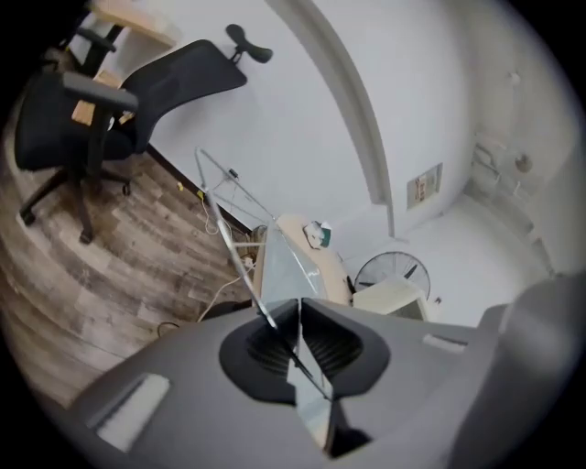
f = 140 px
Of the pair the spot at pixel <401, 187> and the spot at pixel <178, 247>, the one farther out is the spot at pixel <401, 187>.
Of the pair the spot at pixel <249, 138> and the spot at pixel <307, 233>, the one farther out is the spot at pixel <249, 138>.
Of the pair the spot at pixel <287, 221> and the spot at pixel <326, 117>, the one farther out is the spot at pixel <326, 117>.
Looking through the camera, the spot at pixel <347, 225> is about 147.0cm away.
